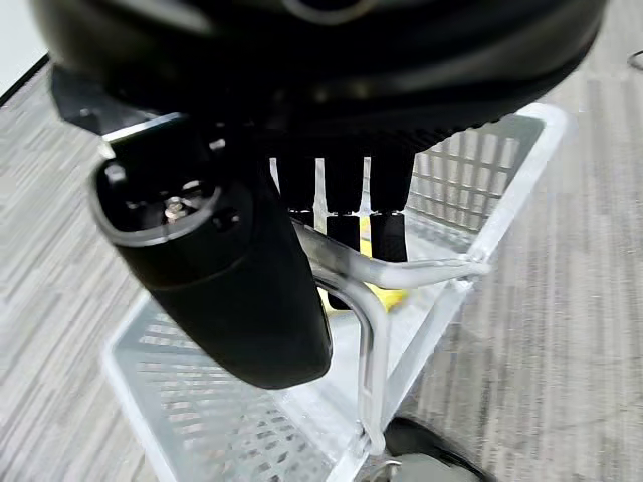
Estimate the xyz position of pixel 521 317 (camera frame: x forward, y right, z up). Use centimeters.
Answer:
(55.1, 36.7, -12.3)

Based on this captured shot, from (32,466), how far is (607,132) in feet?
5.078

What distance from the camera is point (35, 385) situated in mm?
796

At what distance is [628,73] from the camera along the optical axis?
778 millimetres

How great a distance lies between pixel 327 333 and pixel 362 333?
0.136 feet

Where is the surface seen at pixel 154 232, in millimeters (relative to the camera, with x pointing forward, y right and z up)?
(52, -29, 3)

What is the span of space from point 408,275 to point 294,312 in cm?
5.9

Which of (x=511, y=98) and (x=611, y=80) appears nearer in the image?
(x=511, y=98)

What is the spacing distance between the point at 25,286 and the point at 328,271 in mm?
1361

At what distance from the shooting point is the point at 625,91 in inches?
29.55

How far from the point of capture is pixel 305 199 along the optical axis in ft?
0.456

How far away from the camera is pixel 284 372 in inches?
2.96

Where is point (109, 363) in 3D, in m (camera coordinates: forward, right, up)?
(0.262, -0.183, -0.098)

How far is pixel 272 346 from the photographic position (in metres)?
0.069

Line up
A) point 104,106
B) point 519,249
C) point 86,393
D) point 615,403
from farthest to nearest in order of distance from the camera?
point 86,393
point 519,249
point 615,403
point 104,106

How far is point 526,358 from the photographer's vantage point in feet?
1.700

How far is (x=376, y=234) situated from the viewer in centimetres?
13.6

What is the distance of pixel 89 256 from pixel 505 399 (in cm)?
120.1

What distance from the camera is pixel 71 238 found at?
1085 mm

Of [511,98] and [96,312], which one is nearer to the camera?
[511,98]

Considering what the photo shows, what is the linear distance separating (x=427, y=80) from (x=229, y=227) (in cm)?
4.1

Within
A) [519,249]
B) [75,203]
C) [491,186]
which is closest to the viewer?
[491,186]

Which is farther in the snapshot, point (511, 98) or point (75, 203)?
point (75, 203)
